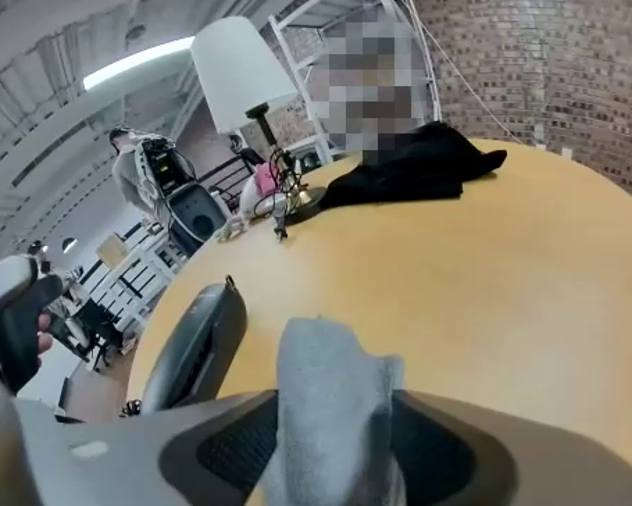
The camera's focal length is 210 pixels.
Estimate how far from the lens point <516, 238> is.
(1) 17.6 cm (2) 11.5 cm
1
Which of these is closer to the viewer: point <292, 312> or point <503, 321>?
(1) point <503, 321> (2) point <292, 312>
1
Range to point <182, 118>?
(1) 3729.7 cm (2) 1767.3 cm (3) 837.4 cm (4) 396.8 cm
4
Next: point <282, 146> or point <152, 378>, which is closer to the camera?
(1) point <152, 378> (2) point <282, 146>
1
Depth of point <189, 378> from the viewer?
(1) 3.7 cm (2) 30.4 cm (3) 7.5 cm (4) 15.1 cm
4
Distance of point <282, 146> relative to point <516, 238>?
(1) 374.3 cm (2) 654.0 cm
1
